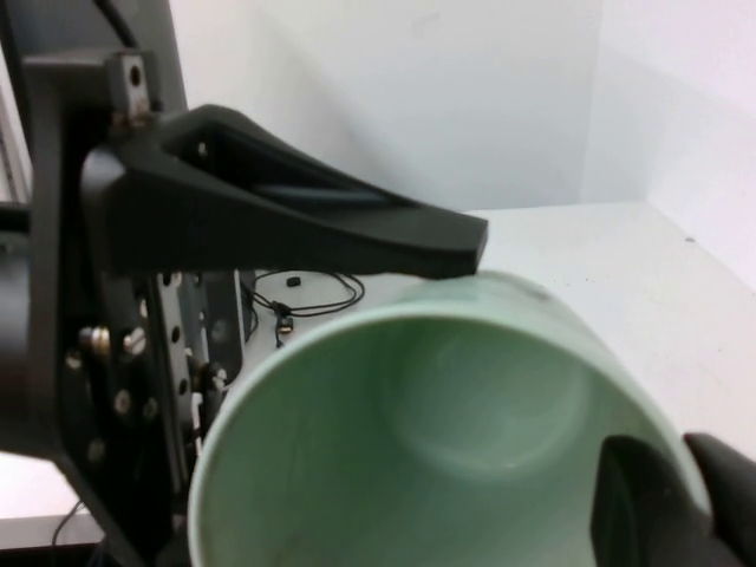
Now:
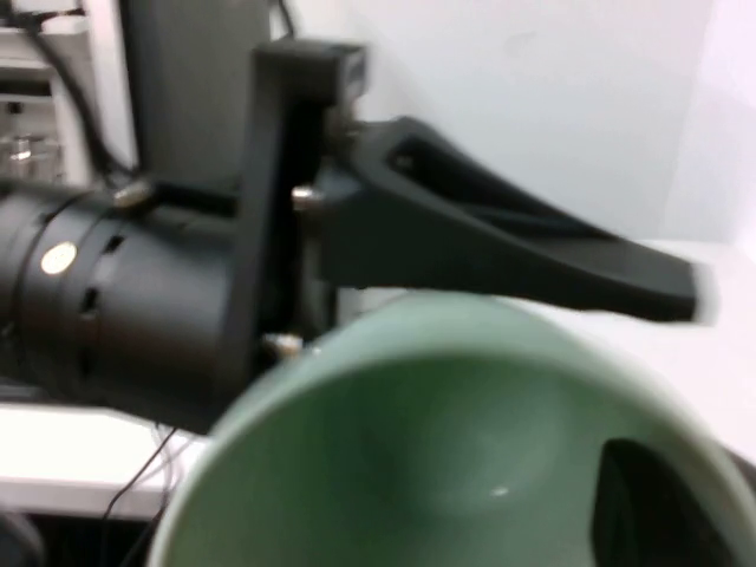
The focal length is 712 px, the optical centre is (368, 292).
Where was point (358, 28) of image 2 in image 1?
[267, 26]
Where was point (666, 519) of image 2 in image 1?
on the gripper
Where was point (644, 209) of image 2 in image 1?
[563, 179]
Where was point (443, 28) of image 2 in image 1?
[348, 23]
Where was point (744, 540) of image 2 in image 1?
on the gripper
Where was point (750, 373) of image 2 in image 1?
[670, 324]
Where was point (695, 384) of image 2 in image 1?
[619, 341]
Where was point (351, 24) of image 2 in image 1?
[257, 27]
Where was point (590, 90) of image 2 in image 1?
[497, 69]
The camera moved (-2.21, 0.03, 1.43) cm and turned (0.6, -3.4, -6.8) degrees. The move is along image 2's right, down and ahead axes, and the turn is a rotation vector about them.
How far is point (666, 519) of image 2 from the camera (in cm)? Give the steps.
Same point in image 1: it moves with the camera, so can't triangulate
Depth ≈ 8.7 cm
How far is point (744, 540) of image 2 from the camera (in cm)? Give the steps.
Same point in image 1: it moves with the camera, so can't triangulate
Depth ≈ 9.2 cm
